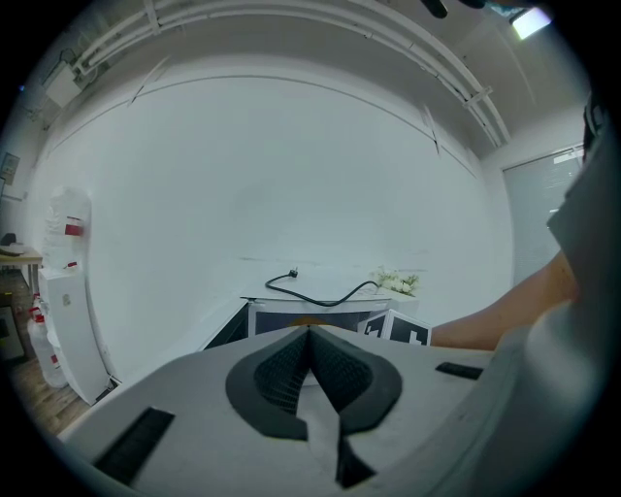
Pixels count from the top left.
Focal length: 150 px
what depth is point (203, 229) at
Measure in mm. 549 mm
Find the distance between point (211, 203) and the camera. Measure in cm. 56.0 cm
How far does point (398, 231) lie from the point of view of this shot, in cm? 75.8 cm
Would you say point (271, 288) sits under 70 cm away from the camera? yep
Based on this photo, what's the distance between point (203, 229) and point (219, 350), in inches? 25.8 in
